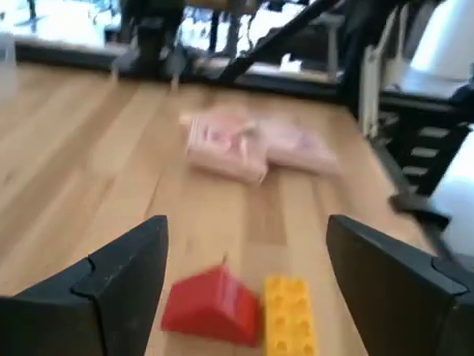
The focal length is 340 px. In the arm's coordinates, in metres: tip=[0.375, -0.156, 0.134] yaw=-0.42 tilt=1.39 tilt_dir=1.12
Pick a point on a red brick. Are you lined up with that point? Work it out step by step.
Red brick: pixel (212, 301)
Where the gripper would land if lowered vertically: below the image
Error right in the image ≈ -0.003 m
Error up in the image ≈ 0.054 m
Image right, in the arm's axes = (cos(yaw), sin(yaw)) = (cos(-0.42), sin(-0.42)) = (0.913, -0.408)
Image up, in the arm's axes = (-sin(yaw), cos(yaw)) = (0.408, 0.913)
Move = error right * image right + error up * image up = -0.003 * (0.913, -0.408) + 0.054 * (0.408, 0.913) = (0.019, 0.051) m
Target = tip + move = (0.375, -0.156) + (0.019, 0.051) = (0.394, -0.105) m
Distance to move = sqrt(0.019^2 + 0.051^2) = 0.054 m
Lined up (within 0.02 m)? 0.054 >= 0.02, so no
